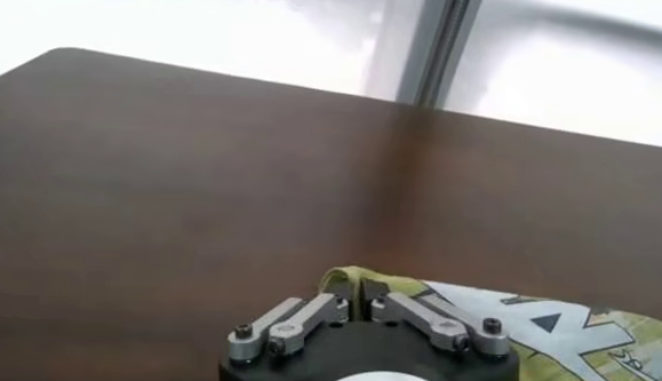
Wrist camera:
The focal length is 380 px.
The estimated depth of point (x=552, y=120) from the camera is 75.1 centimetres.
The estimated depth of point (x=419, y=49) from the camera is 66.4 centimetres.
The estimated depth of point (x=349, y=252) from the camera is 28.6 centimetres.
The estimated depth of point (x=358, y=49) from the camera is 66.3 centimetres.
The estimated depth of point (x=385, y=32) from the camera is 65.0 centimetres.
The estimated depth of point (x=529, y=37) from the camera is 66.2 centimetres.
